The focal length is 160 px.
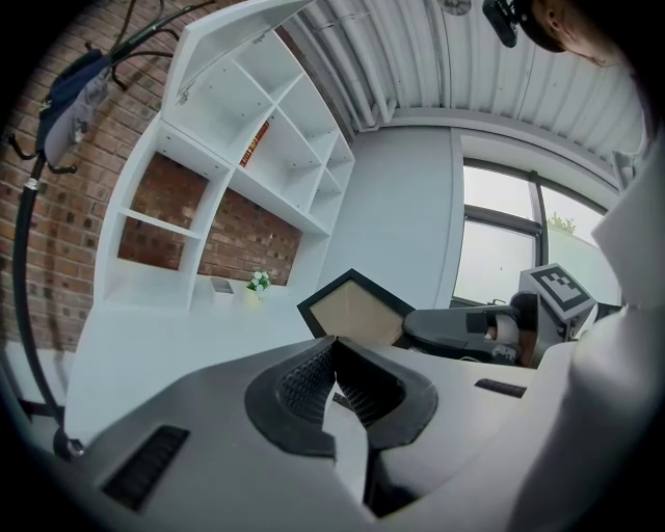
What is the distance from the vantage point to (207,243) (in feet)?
2.138

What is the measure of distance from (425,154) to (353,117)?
0.786m

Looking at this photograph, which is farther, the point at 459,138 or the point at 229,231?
the point at 459,138

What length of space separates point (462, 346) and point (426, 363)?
6.4cm

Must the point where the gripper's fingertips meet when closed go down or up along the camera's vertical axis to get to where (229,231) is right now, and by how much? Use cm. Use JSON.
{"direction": "up", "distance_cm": 22.4}

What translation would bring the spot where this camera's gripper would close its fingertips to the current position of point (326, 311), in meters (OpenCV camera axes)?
(-0.018, 0.012, 0.099)

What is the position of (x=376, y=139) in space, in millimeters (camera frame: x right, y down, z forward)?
(463, -1348, 1426)

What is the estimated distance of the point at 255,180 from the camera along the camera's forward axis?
1.662 feet

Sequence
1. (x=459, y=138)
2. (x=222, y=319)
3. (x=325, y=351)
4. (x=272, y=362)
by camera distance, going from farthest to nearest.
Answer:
1. (x=459, y=138)
2. (x=222, y=319)
3. (x=325, y=351)
4. (x=272, y=362)

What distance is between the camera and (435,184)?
3.595ft

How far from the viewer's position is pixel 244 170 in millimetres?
462

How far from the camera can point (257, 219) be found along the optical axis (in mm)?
870

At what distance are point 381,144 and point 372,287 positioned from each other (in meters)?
1.789

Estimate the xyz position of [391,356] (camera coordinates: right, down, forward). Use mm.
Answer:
(31, 52, 76)

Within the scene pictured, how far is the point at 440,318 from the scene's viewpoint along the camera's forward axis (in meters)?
0.122

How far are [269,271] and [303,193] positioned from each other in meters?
0.575

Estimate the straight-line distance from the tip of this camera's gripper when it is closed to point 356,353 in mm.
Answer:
27

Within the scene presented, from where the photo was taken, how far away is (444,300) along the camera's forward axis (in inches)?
37.09

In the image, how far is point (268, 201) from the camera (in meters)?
0.693

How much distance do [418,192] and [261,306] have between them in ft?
4.549

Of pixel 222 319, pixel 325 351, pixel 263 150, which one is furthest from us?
pixel 263 150

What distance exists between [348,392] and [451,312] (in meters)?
0.109

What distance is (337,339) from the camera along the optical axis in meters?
0.100

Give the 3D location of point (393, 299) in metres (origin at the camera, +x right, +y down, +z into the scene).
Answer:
(0.073, 0.045, 0.185)

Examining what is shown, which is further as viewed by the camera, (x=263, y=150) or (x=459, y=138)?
(x=459, y=138)

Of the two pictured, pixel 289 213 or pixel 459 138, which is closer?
pixel 289 213

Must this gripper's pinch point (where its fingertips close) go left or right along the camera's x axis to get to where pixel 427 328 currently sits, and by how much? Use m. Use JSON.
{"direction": "right", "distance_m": 0.077}
